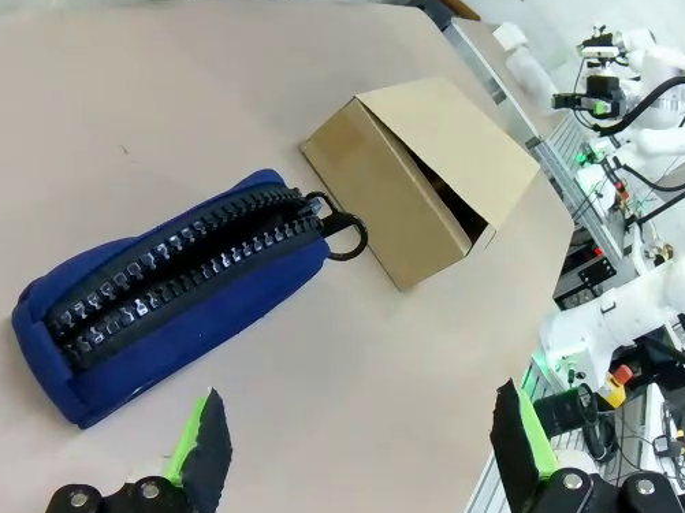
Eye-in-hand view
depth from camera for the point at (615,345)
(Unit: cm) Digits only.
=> 87.4
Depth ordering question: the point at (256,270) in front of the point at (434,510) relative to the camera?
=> yes
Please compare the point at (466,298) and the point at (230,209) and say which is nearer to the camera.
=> point at (230,209)
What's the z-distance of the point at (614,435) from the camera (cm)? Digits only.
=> 98.8
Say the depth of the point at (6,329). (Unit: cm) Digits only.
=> 24.3
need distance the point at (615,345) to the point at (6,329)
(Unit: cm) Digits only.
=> 98.4
